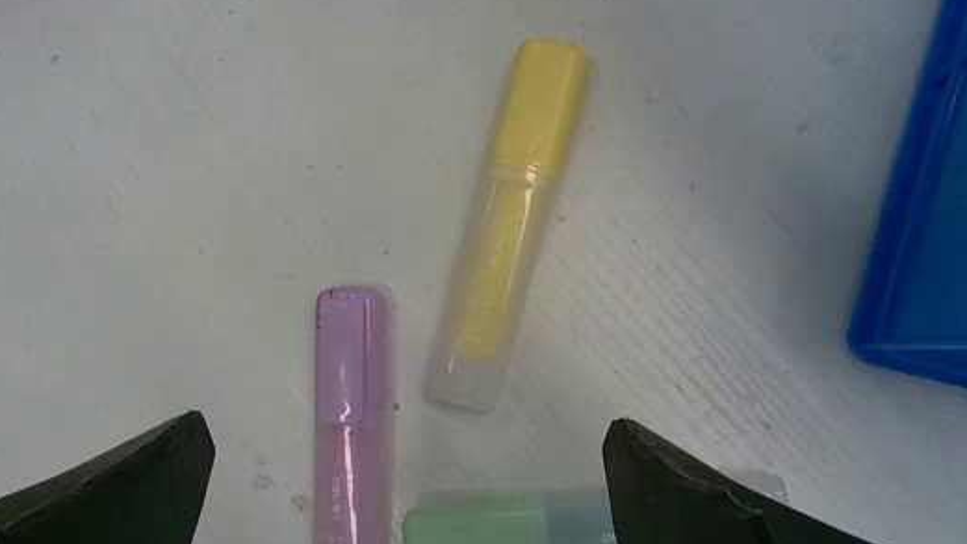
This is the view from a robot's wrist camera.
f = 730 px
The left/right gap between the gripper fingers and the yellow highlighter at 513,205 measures 3cm right.
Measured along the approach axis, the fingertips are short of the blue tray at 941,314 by 3cm.
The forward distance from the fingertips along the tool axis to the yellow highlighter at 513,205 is 10cm.
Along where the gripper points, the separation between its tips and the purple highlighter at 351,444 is 4cm.
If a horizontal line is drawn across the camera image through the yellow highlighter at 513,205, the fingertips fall below it.
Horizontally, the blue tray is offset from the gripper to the right.
